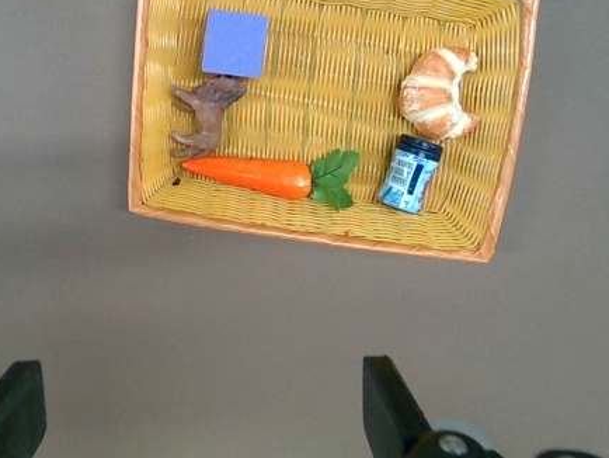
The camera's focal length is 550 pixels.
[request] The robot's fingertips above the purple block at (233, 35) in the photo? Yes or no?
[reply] No.
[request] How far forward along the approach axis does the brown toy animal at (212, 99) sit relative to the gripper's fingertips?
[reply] The brown toy animal at (212, 99): 42.8 cm.
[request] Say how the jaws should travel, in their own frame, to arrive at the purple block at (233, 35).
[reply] Move 0.6 cm right, 14.5 cm up and 38.9 cm forward.
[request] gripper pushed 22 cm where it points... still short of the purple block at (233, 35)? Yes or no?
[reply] Yes.
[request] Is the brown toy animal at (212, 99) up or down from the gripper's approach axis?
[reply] It's up.
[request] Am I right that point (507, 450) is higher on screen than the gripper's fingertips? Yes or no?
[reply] No.
